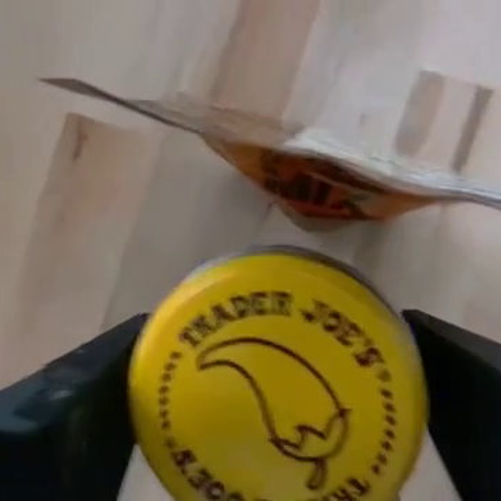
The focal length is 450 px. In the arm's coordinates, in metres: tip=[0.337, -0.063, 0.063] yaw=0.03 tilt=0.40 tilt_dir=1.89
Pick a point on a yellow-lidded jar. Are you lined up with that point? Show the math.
Yellow-lidded jar: pixel (277, 380)
Spot straight below the gripper: (272, 333)
Offset right in the picture: about 0.002 m
Offset up in the picture: about -0.001 m
Picture right, in the arm's axes = (cos(yaw), sin(yaw)) = (cos(0.03), sin(0.03)) = (1.000, 0.030)
Picture up, in the arm's axes = (-sin(yaw), cos(yaw)) = (-0.030, 1.000)
Move = offset right * picture right + offset up * picture up = 0.002 * (1.000, 0.030) + (-0.001) * (-0.030, 1.000) = (0.002, -0.001) m
Goal = tip + move = (0.337, -0.063) + (0.002, -0.001) = (0.339, -0.064) m
Length of the move = sqrt(0.002^2 + (-0.001)^2) = 0.002 m
Lined up (within 0.02 m)? 0.002 < 0.02, so yes
